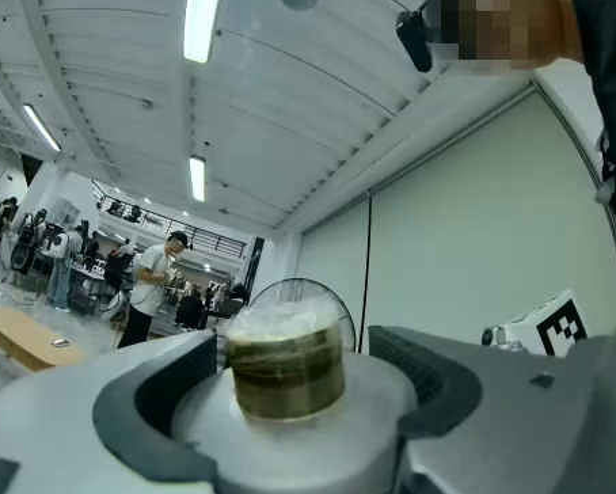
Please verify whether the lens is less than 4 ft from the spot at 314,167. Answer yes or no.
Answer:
No.
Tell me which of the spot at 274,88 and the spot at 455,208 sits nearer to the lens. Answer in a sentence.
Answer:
In this photo, of the spot at 274,88 and the spot at 455,208, the one closer to the camera is the spot at 455,208.
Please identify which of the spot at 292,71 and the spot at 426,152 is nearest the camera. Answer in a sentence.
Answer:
Between the spot at 292,71 and the spot at 426,152, the one more in the foreground is the spot at 292,71.
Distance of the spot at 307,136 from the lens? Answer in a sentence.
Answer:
The camera is separated from the spot at 307,136 by 6.5 ft.
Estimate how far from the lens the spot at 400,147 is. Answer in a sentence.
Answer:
The estimated depth of the spot at 400,147 from the camera is 5.0 ft.
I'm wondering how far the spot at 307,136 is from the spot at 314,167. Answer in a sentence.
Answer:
A string stretched from the spot at 314,167 to the spot at 307,136 would measure 1.7 ft.
